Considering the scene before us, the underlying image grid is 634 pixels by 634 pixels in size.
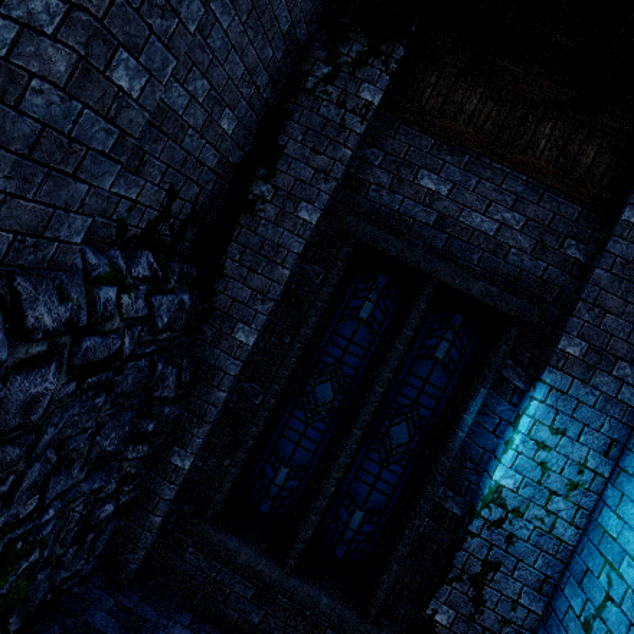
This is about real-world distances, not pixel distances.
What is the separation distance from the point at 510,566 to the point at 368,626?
63.4 inches

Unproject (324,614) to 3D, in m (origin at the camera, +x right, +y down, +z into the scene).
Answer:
(0.10, 3.06, 5.27)

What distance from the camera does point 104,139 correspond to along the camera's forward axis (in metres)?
2.59

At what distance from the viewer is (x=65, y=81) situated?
7.04 feet

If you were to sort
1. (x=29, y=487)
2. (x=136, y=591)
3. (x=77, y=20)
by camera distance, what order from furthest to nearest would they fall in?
(x=136, y=591) → (x=29, y=487) → (x=77, y=20)

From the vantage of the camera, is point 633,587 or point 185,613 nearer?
point 633,587

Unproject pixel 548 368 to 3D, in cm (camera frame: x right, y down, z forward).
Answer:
(238, 50, 471)

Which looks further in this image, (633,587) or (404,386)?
(404,386)

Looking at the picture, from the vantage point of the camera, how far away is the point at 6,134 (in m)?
2.12

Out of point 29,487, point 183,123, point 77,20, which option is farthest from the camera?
point 183,123

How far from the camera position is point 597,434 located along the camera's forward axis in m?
4.65

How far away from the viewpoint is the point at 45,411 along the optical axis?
3086 mm

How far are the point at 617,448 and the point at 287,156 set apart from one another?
14.9ft

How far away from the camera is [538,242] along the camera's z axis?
16.1 feet

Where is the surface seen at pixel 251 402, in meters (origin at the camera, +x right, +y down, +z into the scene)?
(-0.73, 0.93, 5.42)

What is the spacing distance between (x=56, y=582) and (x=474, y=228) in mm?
5264

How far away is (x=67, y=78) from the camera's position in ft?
7.03

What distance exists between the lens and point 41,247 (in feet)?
8.60

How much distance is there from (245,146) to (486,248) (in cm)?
291

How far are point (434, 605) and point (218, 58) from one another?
18.2 feet

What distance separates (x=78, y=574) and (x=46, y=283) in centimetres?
357

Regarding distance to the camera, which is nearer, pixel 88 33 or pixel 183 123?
pixel 88 33

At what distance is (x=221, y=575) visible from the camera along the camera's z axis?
5.56 meters
